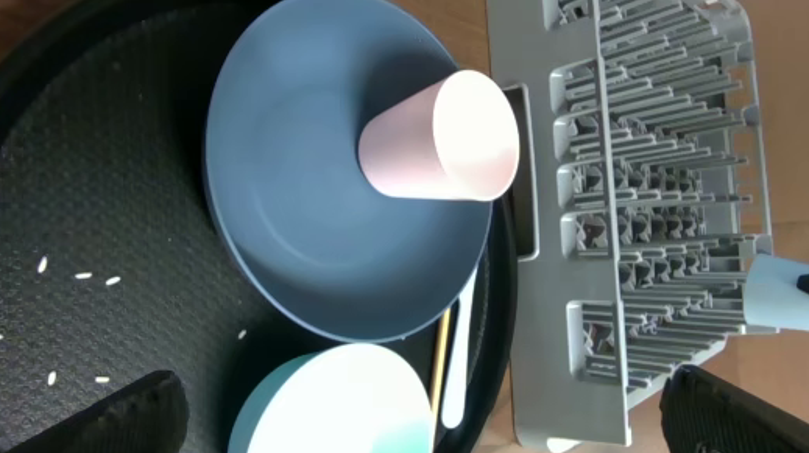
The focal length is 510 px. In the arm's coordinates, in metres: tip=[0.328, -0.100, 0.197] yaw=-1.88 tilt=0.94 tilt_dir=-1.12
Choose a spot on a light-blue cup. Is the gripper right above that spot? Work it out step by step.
Light-blue cup: pixel (334, 422)
Spot straight below the gripper: (122, 324)
Gap right in the image: about 0.117 m
Gap up in the image: about -0.063 m
Image right, in the arm's axes = (cos(yaw), sin(yaw)) = (cos(-1.88), sin(-1.88)) = (-0.304, -0.953)
Image up, in the arm's axes = (-sin(yaw), cos(yaw)) = (0.953, -0.304)
Move = gap right * image right + gap up * image up = 0.117 * (-0.304, -0.953) + (-0.063) * (0.953, -0.304) = (-0.096, -0.092) m
New position = tip + move = (0.328, -0.100) + (-0.096, -0.092) = (0.232, -0.192) m
Distance to move = sqrt((-0.096)^2 + (-0.092)^2) = 0.133 m
Lined up (within 0.02 m)? 0.133 >= 0.02, so no
